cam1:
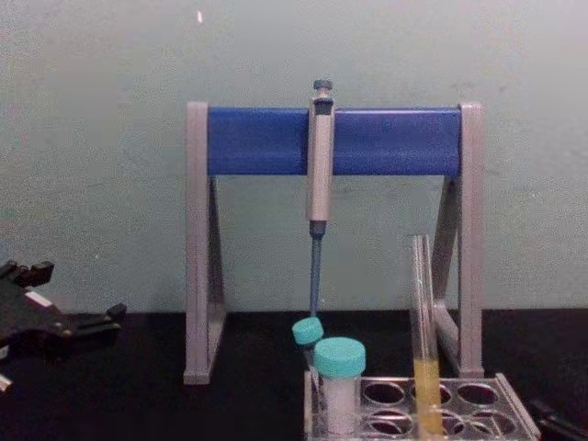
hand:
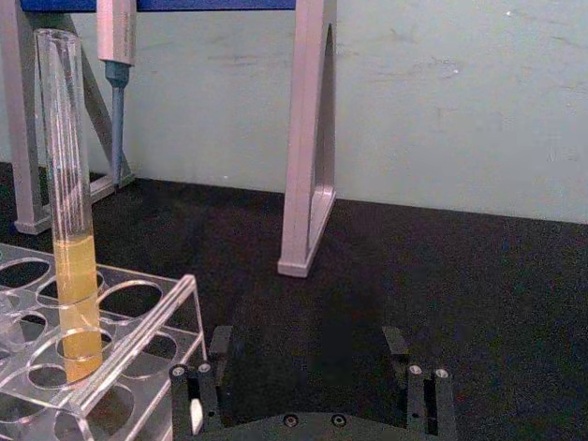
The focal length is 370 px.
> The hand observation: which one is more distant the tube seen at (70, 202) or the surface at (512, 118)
The surface at (512, 118)
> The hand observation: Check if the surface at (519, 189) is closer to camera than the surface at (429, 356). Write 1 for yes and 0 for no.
0
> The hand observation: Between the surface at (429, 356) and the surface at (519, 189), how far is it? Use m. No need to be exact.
0.27 m
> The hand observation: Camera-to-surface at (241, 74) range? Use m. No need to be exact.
0.43 m
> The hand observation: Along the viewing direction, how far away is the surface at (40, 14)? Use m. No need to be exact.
0.34 m
